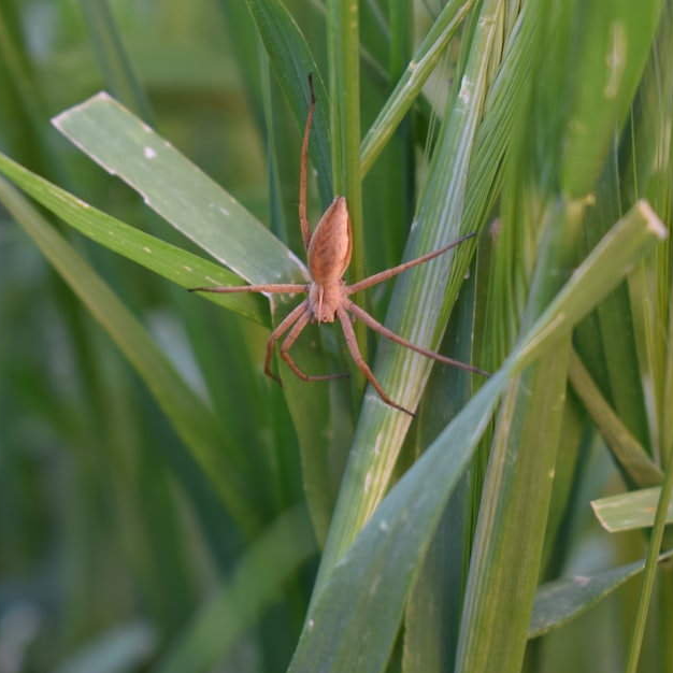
I'd like the distance from the camera to the spider at (332,288). Give it in cm. Roughly is fine. -> 11 cm
How far is the spot at (530,505) from me, looking through this camera? Give it in cm. Roughly is fine. -> 9 cm
Depth to the spot at (514,462), please. Give it in cm. Roughly is fine. -> 9 cm
depth of the spot at (667,75)
Give it in cm. Roughly is fine. -> 9 cm
